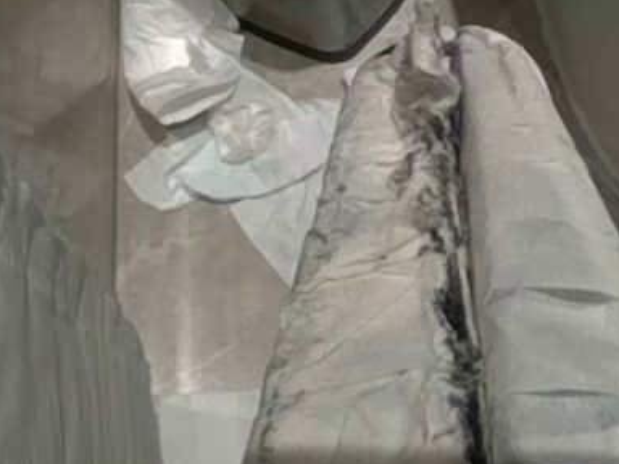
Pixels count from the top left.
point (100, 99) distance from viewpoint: 76 cm
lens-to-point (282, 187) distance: 82 cm
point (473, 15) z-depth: 85 cm
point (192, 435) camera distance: 78 cm
